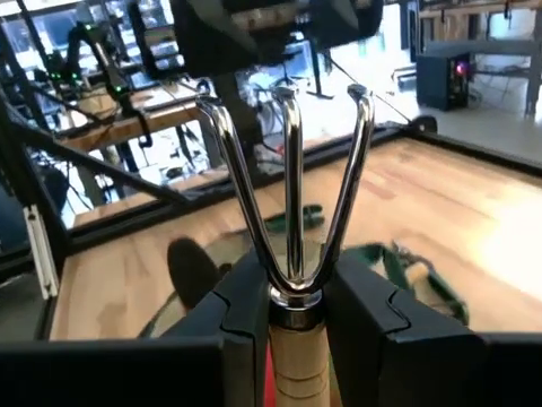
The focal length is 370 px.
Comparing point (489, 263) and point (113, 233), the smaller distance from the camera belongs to point (489, 263).
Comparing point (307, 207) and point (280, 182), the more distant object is point (280, 182).
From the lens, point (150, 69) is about 252 mm away.
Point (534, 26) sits 2780 mm from the camera.
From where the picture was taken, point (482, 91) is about 3393 mm away.
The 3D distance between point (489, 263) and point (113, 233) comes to 578 mm.
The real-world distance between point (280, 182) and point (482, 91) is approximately 3437 mm.
